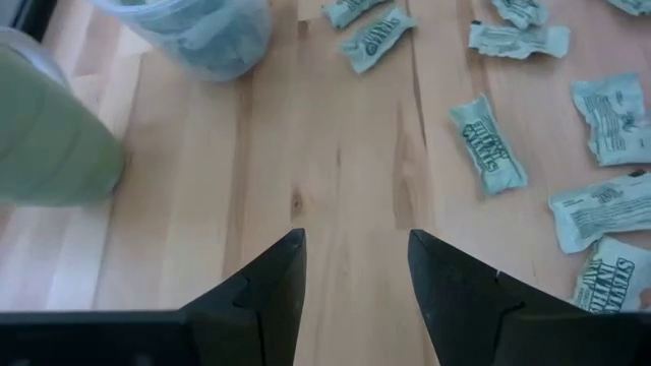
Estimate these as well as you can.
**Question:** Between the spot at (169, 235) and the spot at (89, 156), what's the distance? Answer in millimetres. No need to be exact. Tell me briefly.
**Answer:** Just about 73 millimetres.

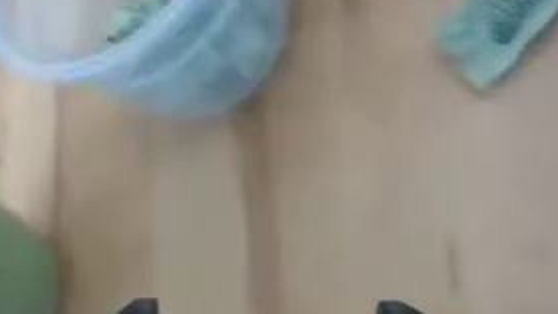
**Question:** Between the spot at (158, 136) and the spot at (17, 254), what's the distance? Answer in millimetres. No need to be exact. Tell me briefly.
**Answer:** Just about 79 millimetres.

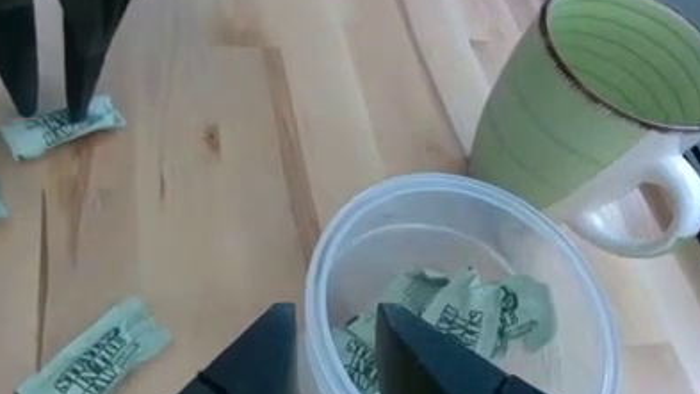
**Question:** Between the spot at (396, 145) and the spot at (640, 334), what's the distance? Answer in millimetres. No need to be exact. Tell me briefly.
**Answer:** Just about 161 millimetres.

